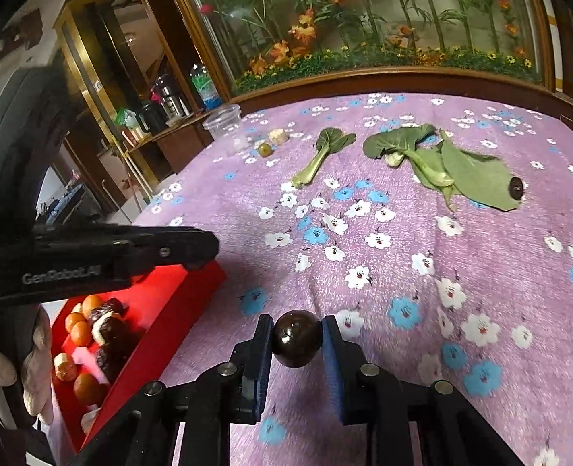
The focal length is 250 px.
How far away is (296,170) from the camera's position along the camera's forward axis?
1.071 feet

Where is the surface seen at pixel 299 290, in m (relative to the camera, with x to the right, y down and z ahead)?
(0.010, 0.044, 0.184)

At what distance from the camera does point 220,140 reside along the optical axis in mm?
446

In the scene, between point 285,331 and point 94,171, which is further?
point 94,171

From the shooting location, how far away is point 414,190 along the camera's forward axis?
0.733 ft

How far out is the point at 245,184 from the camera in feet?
1.137

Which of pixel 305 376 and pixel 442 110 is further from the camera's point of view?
pixel 442 110

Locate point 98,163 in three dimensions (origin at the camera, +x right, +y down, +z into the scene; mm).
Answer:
(-2800, -1112, 2807)

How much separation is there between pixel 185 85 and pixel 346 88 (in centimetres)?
99.4

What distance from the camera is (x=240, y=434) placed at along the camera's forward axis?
115mm

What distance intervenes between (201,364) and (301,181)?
0.224 meters

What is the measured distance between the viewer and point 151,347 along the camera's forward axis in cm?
15.9

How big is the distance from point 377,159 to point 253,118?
17.21 inches

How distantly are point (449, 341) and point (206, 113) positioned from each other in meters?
1.577

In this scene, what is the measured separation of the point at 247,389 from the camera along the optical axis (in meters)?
0.066

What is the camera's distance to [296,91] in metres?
1.138

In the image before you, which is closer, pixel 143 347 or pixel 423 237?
pixel 143 347

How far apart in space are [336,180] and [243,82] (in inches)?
52.31

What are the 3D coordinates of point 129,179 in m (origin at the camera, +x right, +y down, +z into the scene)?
(-1.466, -0.538, 1.945)

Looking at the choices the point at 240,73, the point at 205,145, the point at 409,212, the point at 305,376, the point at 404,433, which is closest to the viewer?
the point at 404,433

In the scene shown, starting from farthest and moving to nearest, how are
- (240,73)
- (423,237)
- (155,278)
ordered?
1. (240,73)
2. (155,278)
3. (423,237)

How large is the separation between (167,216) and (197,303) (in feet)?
0.738

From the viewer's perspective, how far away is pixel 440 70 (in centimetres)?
77.1
